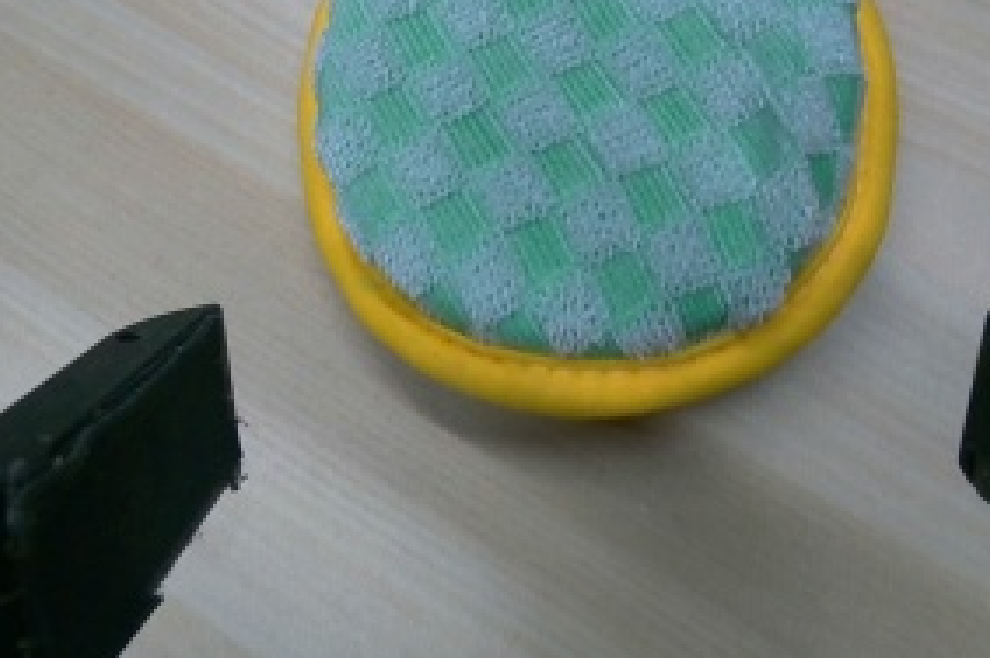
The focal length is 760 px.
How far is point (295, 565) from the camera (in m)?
0.149
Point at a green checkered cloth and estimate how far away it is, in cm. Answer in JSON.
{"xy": [589, 82], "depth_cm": 13.6}
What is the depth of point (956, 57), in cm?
16.2
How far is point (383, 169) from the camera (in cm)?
13.6
